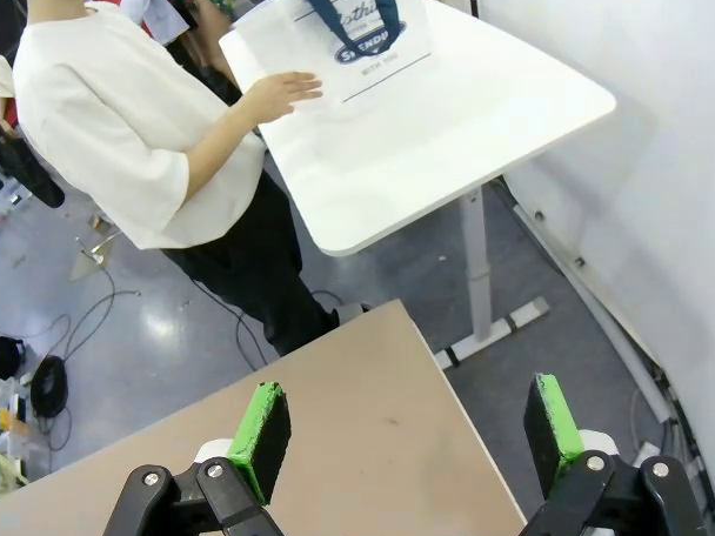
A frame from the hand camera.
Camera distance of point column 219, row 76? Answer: It's roughly 186.8 centimeters from the lens.
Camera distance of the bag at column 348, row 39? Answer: It's roughly 61.4 centimeters from the lens.
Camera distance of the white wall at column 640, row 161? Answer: It's roughly 76.3 centimeters from the lens.
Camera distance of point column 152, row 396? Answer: It's roughly 153.4 centimeters from the lens.
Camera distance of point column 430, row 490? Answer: It's roughly 37.2 centimeters from the lens.
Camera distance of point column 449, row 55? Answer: It's roughly 72.8 centimeters from the lens.
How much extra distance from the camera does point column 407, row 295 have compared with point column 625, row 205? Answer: About 58.2 centimeters further away.
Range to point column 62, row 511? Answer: Depth: 44.9 centimeters.
